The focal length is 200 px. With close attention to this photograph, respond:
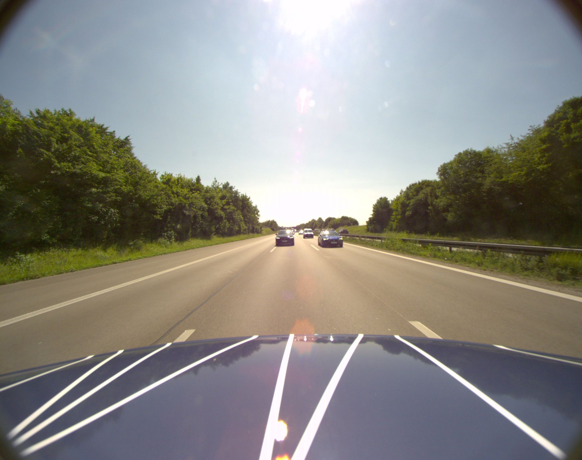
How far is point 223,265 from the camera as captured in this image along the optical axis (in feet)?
34.3

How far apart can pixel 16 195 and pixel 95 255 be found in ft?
15.4

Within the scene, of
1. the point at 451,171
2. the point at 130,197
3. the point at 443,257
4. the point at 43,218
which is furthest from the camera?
the point at 451,171

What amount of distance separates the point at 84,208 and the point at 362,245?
21.3m

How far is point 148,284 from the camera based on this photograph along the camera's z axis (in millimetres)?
6884

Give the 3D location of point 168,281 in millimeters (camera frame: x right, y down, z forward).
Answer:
(-4419, 1741, 7303)

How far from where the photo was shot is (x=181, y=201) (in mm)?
24674

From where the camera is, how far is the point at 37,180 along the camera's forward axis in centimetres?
1155

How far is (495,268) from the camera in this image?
7.44 meters

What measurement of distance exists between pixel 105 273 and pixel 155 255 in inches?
246

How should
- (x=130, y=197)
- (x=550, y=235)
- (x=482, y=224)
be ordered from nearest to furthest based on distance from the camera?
(x=130, y=197) → (x=550, y=235) → (x=482, y=224)

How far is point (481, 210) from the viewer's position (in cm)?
3168

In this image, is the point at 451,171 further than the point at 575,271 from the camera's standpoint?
Yes

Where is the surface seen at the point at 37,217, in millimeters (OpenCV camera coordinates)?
(-13454, -781, 10814)

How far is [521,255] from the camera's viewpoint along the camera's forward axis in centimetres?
681

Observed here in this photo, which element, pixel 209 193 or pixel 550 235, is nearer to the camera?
pixel 550 235

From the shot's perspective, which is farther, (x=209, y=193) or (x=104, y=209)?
(x=209, y=193)

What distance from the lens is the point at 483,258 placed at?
26.6 feet

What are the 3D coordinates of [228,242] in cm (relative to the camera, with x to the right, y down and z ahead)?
(-983, 159, 3170)

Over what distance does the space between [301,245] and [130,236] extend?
15907 millimetres

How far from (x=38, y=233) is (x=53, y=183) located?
125 inches

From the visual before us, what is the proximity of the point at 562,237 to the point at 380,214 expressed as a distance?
171 feet

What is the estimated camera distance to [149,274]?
864 centimetres
